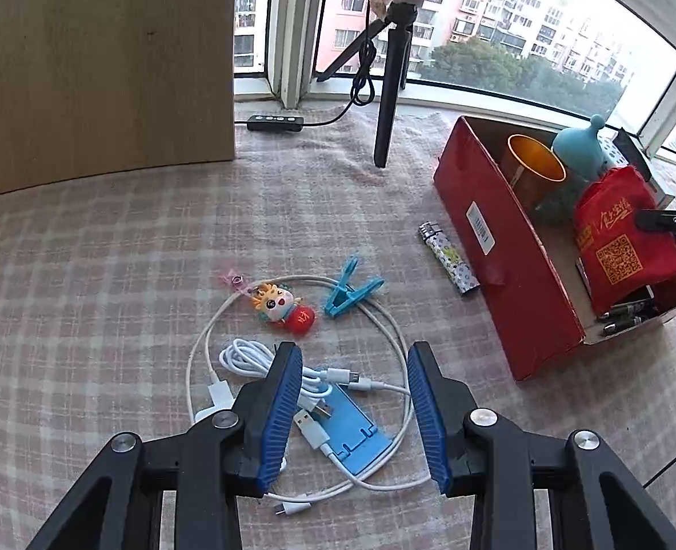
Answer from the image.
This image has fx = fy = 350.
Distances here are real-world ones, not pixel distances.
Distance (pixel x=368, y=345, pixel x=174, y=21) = 13.5 inches
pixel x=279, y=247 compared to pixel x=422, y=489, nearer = pixel x=422, y=489
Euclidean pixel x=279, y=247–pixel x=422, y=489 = 9.1 inches
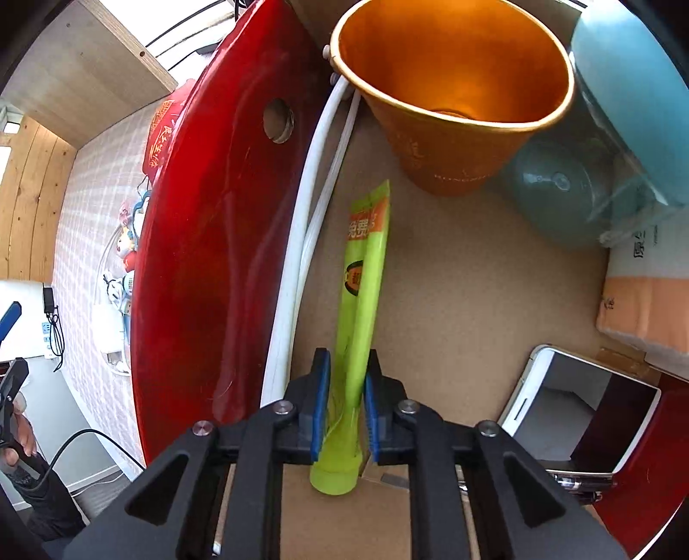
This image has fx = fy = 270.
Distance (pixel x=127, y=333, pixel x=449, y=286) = 11.1 inches
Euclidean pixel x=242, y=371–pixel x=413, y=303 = 3.9 inches
